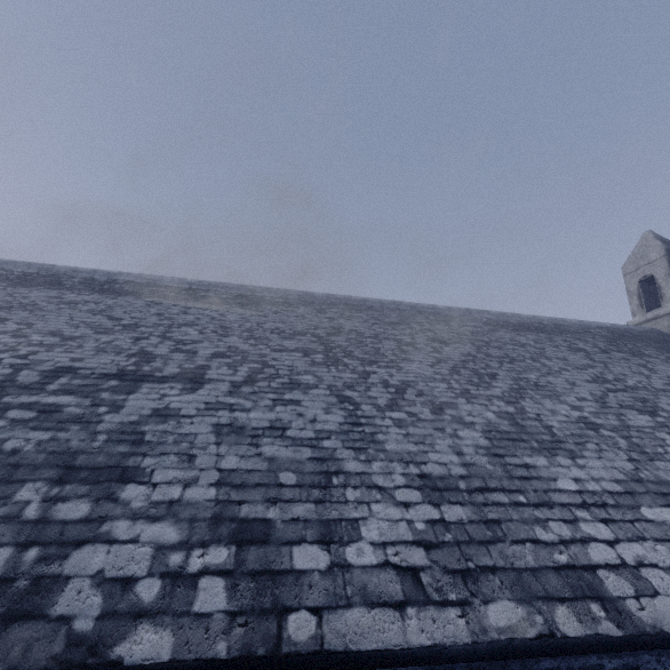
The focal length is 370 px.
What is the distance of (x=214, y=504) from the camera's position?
12.7 ft

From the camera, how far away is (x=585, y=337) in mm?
11120

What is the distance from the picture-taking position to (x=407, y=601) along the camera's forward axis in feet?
10.6

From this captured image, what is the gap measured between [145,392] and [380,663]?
4525mm

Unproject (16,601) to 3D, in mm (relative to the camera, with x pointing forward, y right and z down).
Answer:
(2788, -2506, 2110)

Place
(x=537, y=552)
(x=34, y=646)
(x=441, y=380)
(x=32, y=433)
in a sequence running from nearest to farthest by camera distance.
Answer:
(x=34, y=646), (x=537, y=552), (x=32, y=433), (x=441, y=380)

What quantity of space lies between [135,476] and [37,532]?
36.5 inches

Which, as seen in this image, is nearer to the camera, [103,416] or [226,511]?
[226,511]

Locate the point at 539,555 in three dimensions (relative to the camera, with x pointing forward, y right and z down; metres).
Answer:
(3.92, 2.23, 2.41)

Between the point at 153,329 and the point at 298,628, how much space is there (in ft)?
20.9

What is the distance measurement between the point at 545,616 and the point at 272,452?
328 cm

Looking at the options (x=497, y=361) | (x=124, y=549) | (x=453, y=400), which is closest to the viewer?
(x=124, y=549)

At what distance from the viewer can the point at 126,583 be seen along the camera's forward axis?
3.03m

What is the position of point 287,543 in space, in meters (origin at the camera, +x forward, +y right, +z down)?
(3.59, -0.47, 2.10)

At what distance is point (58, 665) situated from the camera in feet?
8.09

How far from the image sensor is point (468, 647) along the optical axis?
2995 millimetres

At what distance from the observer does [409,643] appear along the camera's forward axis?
2.93 meters

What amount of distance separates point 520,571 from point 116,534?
13.3 feet

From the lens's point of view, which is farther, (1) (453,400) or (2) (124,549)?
(1) (453,400)

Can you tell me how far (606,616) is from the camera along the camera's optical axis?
3.39 metres

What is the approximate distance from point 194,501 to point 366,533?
6.14 feet

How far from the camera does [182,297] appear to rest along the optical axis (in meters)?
9.72

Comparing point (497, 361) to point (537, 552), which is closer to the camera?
point (537, 552)
